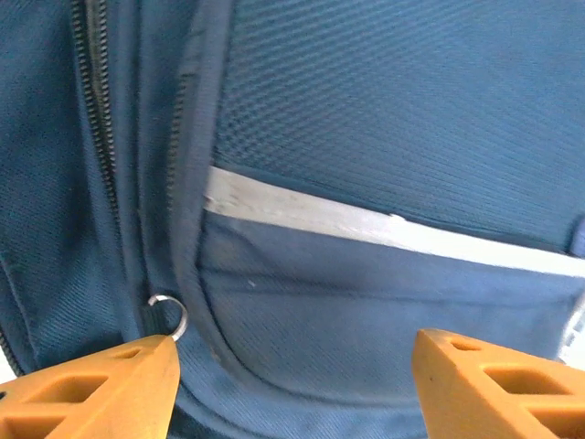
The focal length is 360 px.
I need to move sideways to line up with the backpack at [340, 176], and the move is 1.1 cm to the right.
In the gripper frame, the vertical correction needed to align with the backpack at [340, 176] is 4.2 cm up.
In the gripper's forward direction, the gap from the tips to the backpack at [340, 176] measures 1.7 cm.
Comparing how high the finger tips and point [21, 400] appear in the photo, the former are higher.
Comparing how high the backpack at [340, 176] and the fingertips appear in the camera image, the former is higher.
